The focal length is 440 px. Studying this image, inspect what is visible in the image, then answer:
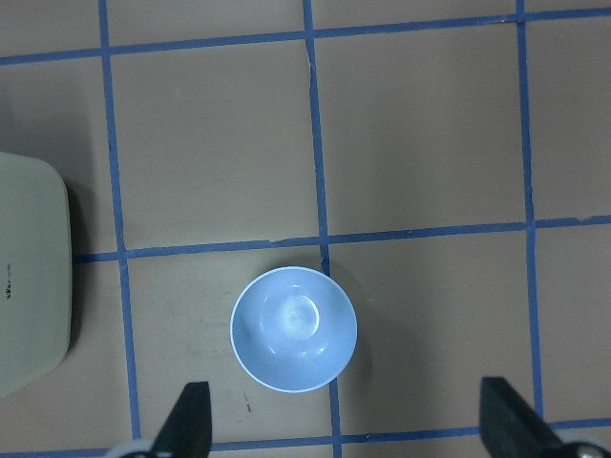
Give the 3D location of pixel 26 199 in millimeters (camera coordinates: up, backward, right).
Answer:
(30, -432, -276)

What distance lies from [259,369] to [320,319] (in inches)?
3.54

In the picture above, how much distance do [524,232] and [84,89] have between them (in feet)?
1.775

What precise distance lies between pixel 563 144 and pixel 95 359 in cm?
60.4

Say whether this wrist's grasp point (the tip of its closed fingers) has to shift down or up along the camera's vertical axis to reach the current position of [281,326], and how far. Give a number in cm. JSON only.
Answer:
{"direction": "down", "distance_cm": 5.6}

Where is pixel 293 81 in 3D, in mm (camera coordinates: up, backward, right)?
(174, -515, -17)

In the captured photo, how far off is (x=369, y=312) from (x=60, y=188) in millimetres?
379

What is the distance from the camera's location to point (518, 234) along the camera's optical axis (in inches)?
20.20

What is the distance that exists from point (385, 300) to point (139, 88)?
1.249ft

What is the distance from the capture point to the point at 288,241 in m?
0.522

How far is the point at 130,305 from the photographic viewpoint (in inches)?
20.71

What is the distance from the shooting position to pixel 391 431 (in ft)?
1.718

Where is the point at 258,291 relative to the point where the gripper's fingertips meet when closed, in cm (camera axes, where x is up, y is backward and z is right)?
(-1.2, -34.5, -6.9)

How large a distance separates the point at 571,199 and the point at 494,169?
96 mm

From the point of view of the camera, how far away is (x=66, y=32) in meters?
0.519

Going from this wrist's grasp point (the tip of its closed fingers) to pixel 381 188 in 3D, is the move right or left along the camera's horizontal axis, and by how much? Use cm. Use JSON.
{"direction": "right", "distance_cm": 7.3}

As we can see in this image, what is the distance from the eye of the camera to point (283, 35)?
1.688 feet

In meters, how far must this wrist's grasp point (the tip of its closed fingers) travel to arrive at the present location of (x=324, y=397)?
0.392

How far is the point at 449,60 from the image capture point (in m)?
0.510

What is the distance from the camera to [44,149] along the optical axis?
1.716ft

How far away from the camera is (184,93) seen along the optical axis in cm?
51.8

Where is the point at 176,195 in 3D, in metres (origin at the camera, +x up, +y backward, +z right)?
(0.042, -0.522, -0.155)
